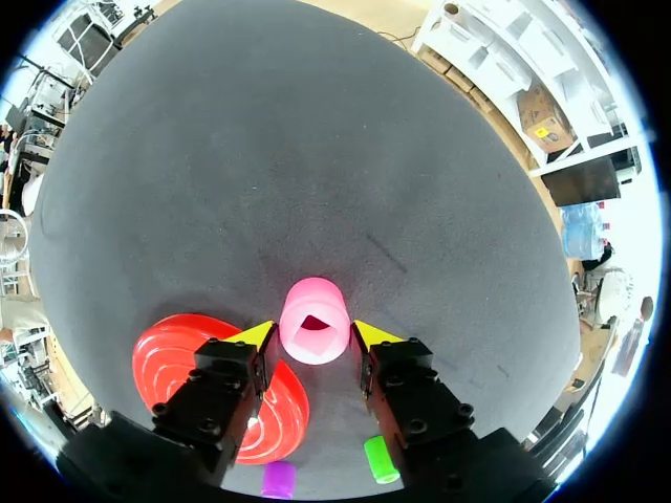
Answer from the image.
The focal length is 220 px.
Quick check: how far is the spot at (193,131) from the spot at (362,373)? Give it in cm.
I'd say 20.2cm.
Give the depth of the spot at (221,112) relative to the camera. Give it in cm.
Estimated at 14.2cm.
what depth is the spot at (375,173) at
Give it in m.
I'd say 0.146m.
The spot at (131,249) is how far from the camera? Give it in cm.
Its depth is about 14.4cm.
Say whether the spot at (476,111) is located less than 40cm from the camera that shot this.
yes
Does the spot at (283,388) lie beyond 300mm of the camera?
no
